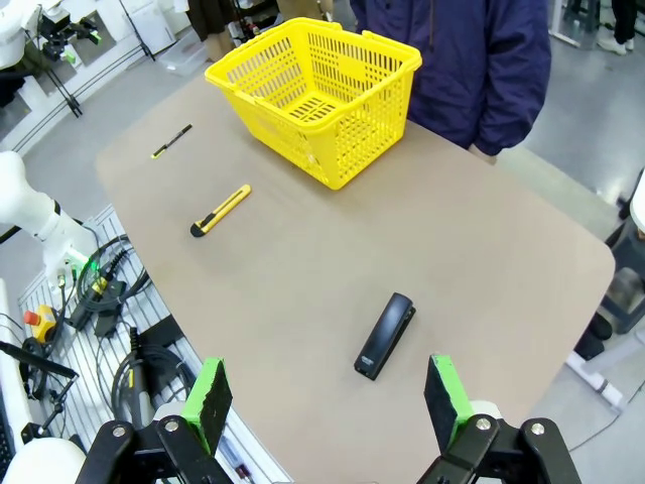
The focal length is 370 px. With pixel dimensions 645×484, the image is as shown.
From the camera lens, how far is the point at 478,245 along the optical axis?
1.784 feet

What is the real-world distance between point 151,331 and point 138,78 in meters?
3.512

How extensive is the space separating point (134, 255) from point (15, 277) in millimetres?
2246

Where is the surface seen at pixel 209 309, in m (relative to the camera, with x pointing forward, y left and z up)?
(0.585, 0.189, -0.096)

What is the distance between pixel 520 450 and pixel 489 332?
0.435 m

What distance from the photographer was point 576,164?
1.658 meters

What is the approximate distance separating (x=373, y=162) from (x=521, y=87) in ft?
1.213

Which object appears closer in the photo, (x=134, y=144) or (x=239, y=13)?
(x=134, y=144)

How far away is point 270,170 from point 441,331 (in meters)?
0.449

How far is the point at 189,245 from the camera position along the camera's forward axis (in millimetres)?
664

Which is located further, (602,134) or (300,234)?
(602,134)

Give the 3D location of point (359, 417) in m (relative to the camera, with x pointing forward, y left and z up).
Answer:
(0.452, -0.049, -0.221)

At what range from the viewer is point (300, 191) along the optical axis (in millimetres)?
674

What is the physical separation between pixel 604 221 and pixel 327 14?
2.334 m

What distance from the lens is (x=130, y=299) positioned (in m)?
0.813

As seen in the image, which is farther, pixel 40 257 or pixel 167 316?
pixel 40 257

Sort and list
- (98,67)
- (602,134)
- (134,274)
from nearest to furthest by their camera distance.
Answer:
(134,274) < (602,134) < (98,67)

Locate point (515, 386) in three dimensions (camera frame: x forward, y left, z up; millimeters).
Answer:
(425, -261, -183)

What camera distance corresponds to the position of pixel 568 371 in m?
1.172

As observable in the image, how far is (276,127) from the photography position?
58.6 centimetres

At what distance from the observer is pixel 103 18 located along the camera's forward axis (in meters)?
2.866

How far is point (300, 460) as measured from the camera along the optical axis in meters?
0.436

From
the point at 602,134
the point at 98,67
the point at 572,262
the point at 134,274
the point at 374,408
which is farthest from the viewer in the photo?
the point at 98,67
